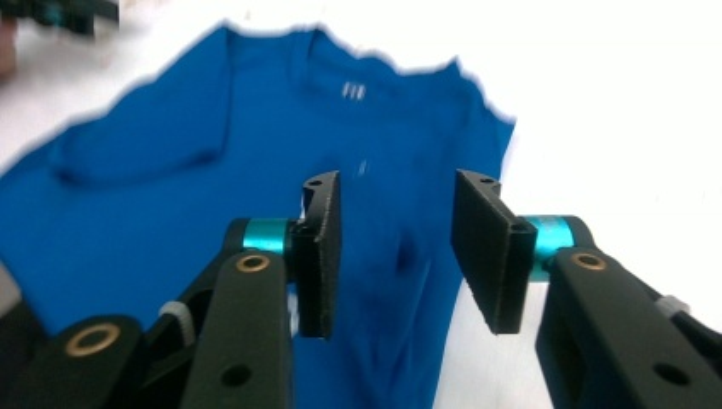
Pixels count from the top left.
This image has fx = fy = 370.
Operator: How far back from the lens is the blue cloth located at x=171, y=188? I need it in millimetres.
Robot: That's 228 mm.
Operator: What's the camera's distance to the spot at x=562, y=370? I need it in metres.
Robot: I'd estimate 0.071 m.
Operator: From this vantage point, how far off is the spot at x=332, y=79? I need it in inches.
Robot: Its depth is about 10.2 in.
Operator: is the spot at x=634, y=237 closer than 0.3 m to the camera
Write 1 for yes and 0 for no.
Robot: 1
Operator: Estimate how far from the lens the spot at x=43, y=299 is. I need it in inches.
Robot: I'd estimate 7.9 in.
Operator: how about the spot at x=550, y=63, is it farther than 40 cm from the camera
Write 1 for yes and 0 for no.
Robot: 0
